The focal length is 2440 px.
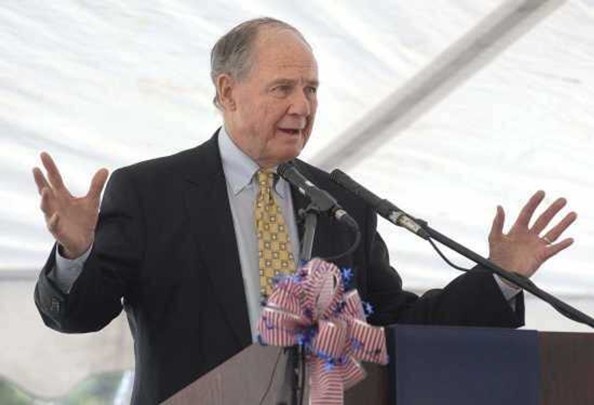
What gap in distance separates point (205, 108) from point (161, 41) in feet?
1.35

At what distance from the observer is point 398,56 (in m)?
8.24

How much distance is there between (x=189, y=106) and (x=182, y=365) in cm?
288

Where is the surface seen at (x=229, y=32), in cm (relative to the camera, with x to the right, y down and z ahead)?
(-18, -44, 630)

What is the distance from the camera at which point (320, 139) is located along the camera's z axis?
27.9 feet

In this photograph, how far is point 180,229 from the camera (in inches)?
223

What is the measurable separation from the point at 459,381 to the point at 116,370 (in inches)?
176

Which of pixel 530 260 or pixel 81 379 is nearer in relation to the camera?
pixel 530 260

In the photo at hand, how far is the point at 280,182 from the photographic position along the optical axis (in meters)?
6.13

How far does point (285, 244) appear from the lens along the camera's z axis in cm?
572

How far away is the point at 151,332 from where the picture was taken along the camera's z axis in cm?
552

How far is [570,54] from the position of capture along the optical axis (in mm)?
8445

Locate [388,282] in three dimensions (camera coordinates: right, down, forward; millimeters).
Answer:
(227, 199, 6059)

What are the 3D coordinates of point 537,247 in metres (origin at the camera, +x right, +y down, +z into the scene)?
(0.53, 0.10, 5.43)

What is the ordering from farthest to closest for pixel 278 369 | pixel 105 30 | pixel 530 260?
pixel 105 30
pixel 530 260
pixel 278 369

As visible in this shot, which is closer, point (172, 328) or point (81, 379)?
point (172, 328)

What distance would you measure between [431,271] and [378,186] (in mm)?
558

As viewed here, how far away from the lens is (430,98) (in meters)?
8.51

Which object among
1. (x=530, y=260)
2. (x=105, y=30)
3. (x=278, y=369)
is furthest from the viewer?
(x=105, y=30)

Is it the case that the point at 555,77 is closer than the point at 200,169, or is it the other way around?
the point at 200,169

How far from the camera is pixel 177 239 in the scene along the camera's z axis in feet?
18.5

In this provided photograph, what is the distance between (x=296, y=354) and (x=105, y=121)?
14.3ft

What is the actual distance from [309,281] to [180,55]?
14.1 ft
